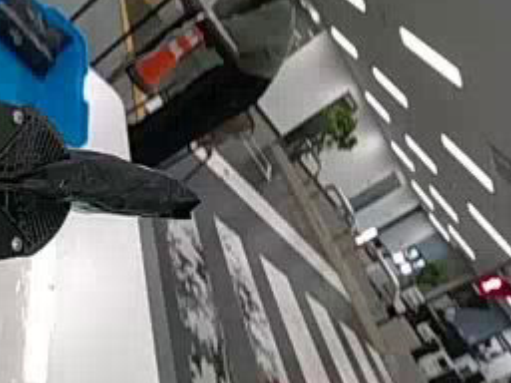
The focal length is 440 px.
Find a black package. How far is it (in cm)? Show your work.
Position in the image: (14, 22)
Opposite edges: (8, 45), (41, 13)
Span in pixels = sqrt((41 - 8)**2 + (45 - 13)**2) = 46 px
Real span ~ 7.1 cm
Depth = focal length * real span / span in pixels = 440 * 7.1 / 46 = 67.9 cm
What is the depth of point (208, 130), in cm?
242.4
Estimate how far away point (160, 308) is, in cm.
205.5
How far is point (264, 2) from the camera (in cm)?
214.8
